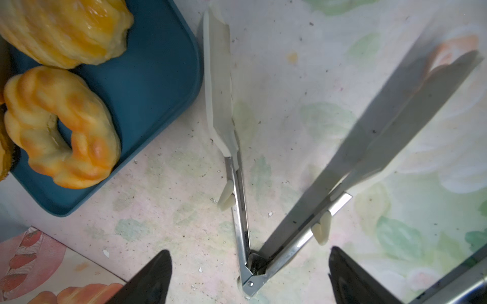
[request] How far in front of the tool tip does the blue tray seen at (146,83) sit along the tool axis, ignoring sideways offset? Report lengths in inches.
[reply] 4.0
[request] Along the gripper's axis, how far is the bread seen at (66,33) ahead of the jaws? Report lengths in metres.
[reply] 0.076
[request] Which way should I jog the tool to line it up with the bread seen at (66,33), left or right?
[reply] left
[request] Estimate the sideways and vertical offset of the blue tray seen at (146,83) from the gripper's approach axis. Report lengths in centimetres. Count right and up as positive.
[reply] (-8.7, 7.5)
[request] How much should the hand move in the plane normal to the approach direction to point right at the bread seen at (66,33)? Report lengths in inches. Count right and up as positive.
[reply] (-4.6, 4.2)
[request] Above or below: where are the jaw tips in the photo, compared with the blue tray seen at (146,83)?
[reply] below
